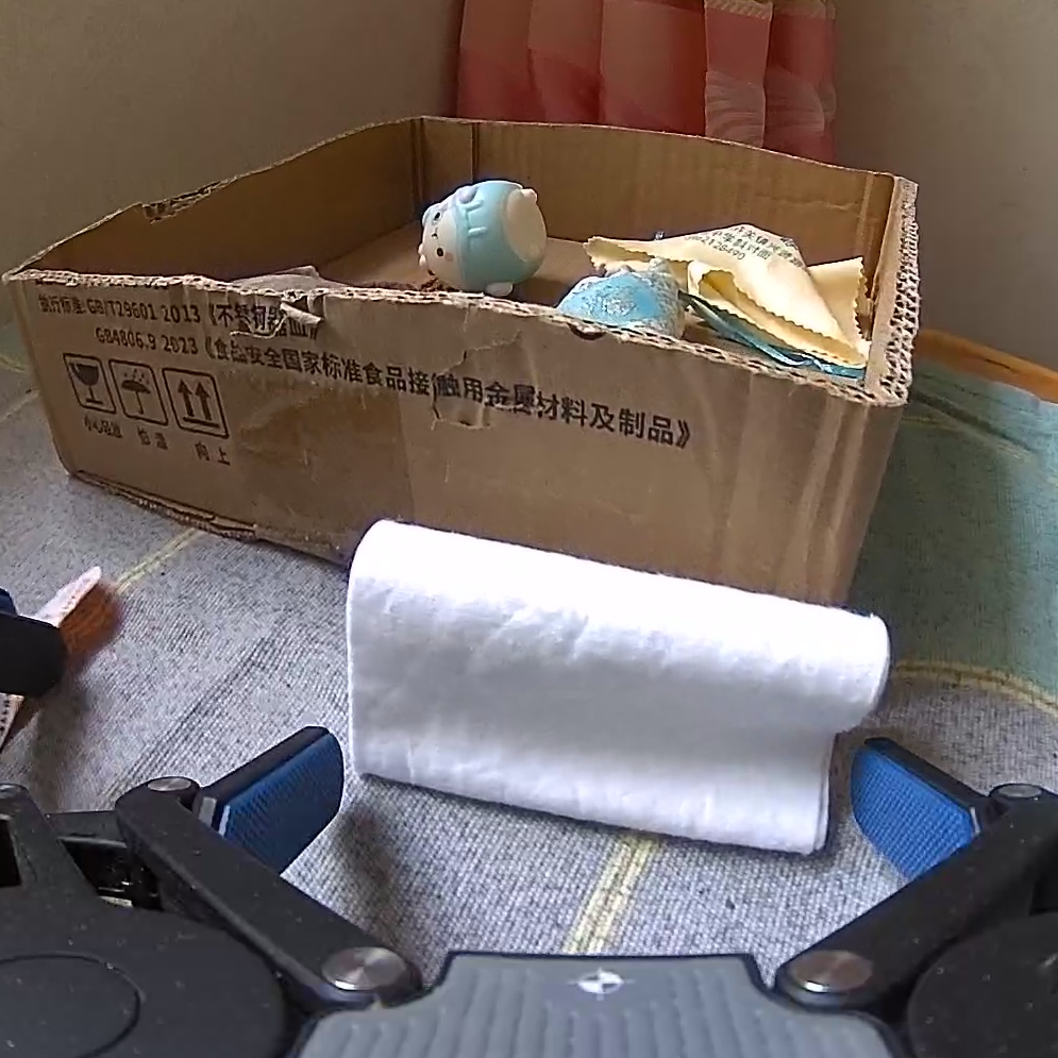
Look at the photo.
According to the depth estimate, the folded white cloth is 5 inches from the camera.
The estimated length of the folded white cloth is 4 inches.
